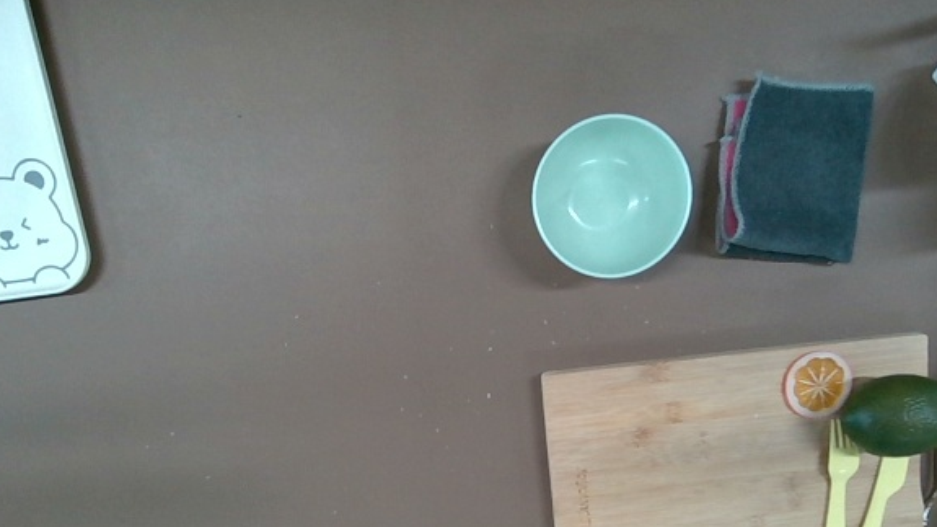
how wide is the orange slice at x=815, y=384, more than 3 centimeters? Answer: Yes
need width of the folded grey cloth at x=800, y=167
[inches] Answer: Somewhere near 4.6 inches.
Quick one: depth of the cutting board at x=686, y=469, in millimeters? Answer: The cutting board at x=686, y=469 sits about 548 millimeters away.
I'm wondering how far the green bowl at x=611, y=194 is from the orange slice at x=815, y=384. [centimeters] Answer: It comes to 23.6 centimeters.
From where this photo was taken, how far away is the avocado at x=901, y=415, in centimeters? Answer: It's roughly 48.0 centimeters from the lens.
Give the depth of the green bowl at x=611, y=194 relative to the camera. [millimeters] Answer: Roughly 508 millimeters.
